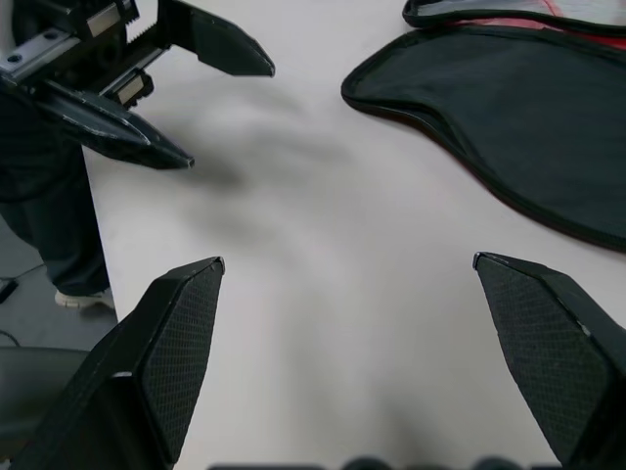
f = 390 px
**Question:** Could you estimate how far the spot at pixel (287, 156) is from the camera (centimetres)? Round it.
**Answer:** 25 centimetres

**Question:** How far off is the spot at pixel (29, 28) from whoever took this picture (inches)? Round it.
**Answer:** 7 inches

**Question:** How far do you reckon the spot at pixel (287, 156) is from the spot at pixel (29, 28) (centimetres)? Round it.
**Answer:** 14 centimetres

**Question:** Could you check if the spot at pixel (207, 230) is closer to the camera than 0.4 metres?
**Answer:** yes

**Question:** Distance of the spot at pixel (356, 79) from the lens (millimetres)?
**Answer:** 291 millimetres

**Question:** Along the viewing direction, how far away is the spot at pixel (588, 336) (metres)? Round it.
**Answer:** 0.06 metres

